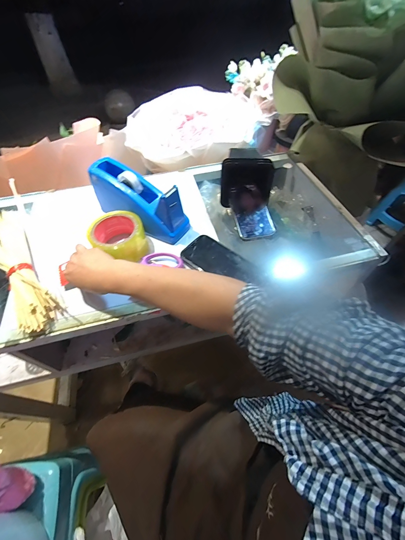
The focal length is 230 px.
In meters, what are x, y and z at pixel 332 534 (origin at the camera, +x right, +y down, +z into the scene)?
(0.085, 0.173, 0.154)

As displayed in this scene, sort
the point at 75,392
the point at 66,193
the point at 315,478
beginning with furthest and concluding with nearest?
the point at 75,392 → the point at 66,193 → the point at 315,478

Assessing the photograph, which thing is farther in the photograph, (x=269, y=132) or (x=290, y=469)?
(x=269, y=132)

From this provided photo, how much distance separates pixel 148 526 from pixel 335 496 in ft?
1.218

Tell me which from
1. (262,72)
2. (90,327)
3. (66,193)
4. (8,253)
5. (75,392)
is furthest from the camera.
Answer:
(262,72)

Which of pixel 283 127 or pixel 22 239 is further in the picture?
pixel 283 127

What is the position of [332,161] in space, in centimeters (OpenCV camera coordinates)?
(38.7, -32.2, 69.7)

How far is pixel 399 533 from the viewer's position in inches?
5.29

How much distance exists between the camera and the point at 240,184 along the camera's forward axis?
0.534m

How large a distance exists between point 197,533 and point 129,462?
151mm

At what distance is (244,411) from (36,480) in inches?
19.03

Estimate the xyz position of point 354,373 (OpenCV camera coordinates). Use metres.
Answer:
(0.121, 0.082, 0.186)

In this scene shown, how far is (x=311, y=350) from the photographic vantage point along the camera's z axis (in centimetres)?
21.3

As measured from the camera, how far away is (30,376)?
0.491 m

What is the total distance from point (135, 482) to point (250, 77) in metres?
1.604

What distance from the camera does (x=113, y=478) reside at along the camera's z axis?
16.10 inches

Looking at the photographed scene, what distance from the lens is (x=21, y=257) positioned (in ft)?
1.460

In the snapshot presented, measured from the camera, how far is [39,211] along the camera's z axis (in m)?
0.555

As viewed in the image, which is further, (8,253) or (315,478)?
(8,253)

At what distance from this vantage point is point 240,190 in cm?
52.9

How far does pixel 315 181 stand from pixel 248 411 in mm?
548

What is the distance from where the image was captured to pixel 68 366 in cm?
51.0

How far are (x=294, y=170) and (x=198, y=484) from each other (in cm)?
73.9
